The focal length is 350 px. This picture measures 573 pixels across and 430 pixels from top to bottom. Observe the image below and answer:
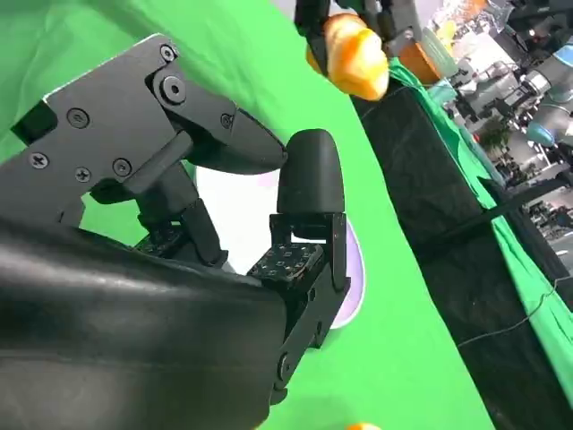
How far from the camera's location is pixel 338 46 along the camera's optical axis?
266 millimetres

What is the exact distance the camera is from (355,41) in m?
0.26

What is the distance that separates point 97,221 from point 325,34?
220 mm

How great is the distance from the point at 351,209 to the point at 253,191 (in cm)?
16.9

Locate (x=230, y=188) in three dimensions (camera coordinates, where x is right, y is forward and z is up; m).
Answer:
(-0.047, 0.292, 0.021)

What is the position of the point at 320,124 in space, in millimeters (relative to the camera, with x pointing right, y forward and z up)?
(48, 506, 129)

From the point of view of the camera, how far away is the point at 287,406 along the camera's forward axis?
0.781ft

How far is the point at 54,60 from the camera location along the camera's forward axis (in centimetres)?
25.4

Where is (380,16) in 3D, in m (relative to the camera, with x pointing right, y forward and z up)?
(0.078, 0.286, 0.163)

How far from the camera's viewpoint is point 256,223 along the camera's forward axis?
29.6 centimetres

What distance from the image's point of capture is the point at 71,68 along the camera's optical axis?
261 mm

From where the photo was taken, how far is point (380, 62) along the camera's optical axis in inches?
10.30

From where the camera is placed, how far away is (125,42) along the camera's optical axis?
0.32 metres

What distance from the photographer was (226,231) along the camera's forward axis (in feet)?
0.88
